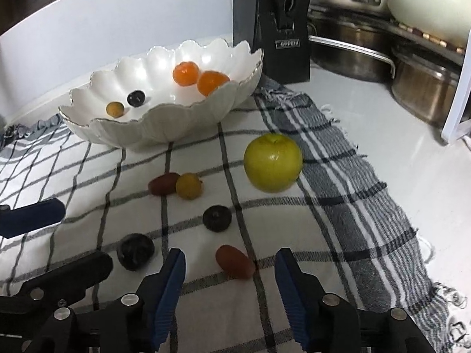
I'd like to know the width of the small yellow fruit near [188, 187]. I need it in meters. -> 0.023 meters
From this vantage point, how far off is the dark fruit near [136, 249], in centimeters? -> 15.5 centimeters
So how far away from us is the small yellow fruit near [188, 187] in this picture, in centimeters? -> 19.8 centimeters
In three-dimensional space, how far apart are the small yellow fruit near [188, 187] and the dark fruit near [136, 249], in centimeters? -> 6.8 centimeters
